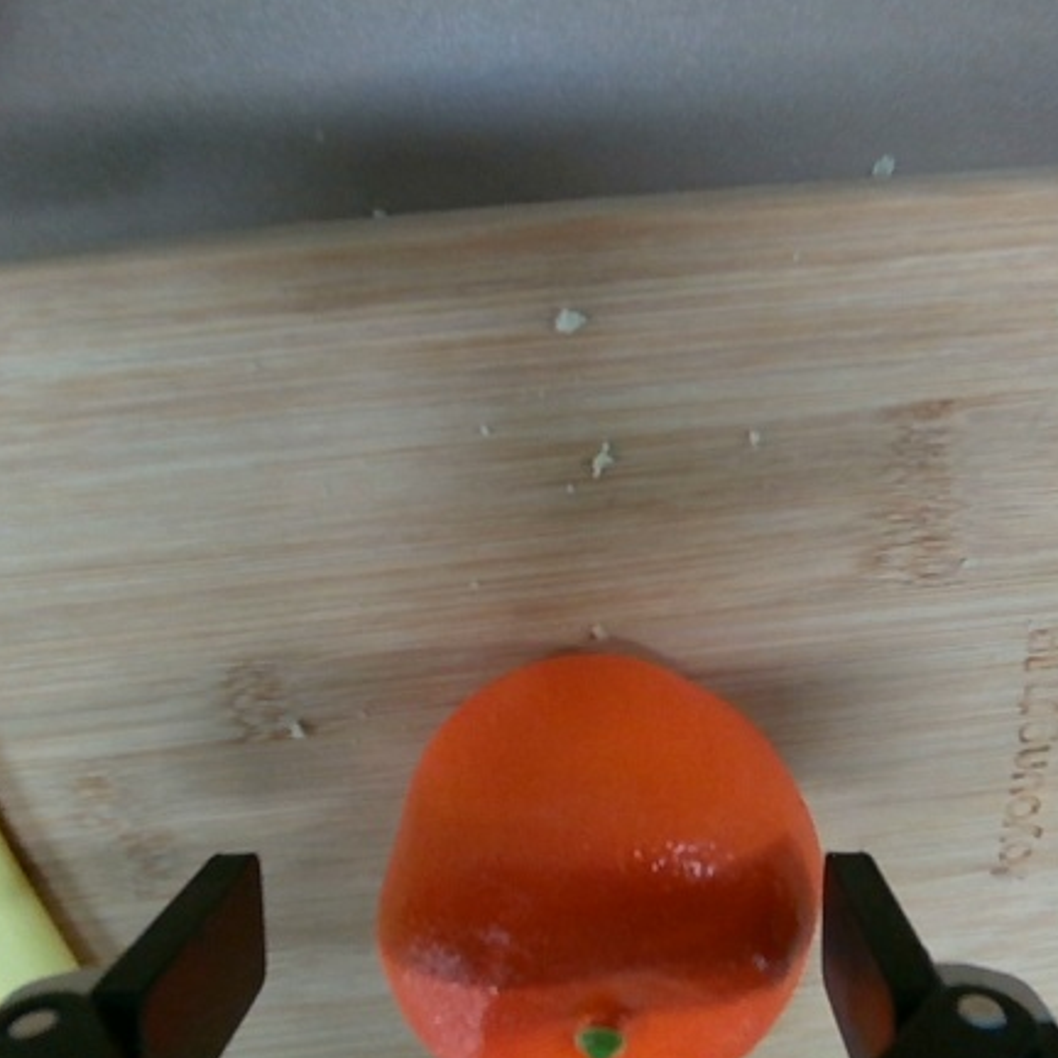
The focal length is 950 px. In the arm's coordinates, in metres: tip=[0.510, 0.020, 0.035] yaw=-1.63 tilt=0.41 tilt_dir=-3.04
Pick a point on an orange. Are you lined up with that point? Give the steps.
Orange: at (601, 897)
Where the gripper would land: (545, 873)
Gap right in the picture ≈ 0.009 m
Gap up in the picture ≈ 0.023 m (as if seen from straight overhead; perspective puts the point's pixel below the landing spot)
Picture right, in the arm's axes = (cos(yaw), sin(yaw)) = (cos(-1.63), sin(-1.63)) = (-0.059, -0.998)
Picture up, in the arm's axes = (-sin(yaw), cos(yaw)) = (0.998, -0.059)
Move = gap right × picture right + gap up × picture up = 0.009 × (-0.059, -0.998) + 0.023 × (0.998, -0.059) = (0.022, -0.010) m
Goal = tip + move = (0.510, 0.020) + (0.022, -0.010) = (0.532, 0.010) m
Distance to move = √(0.022² + (-0.010)²) = 0.024 m
Lined up (within 0.02 m)? 0.024 ≥ 0.02, so no
